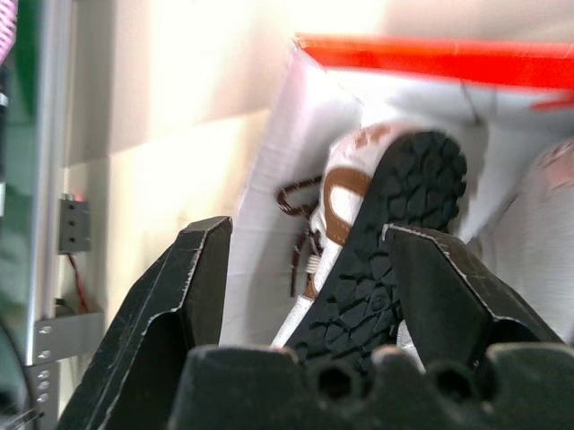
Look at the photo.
the point at (x=435, y=272) distance from viewpoint (inches) = 3.1
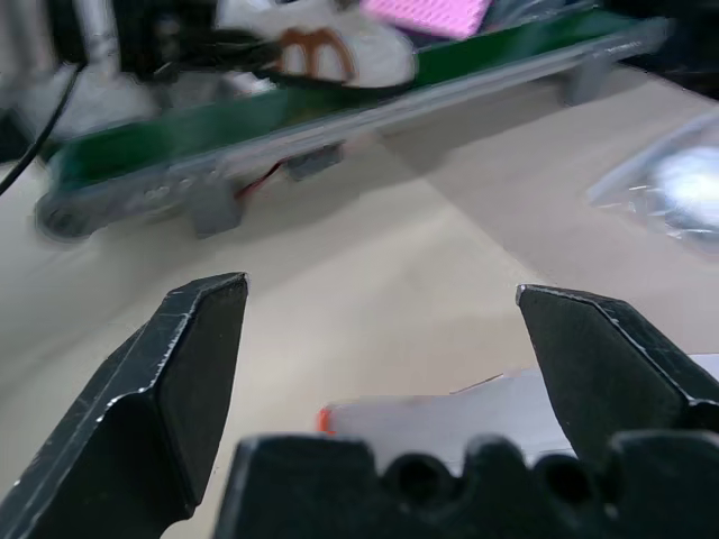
the point at (x=206, y=200) distance from viewpoint (inches) = 13.3
